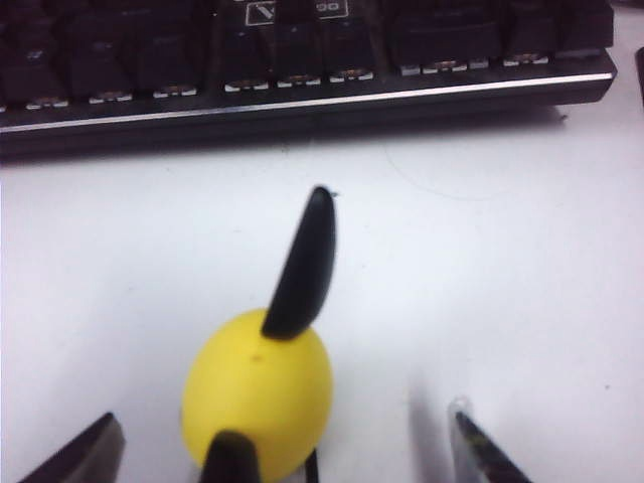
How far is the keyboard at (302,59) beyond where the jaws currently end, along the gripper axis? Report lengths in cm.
around 11.0 cm

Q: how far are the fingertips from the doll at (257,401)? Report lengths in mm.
around 20 mm

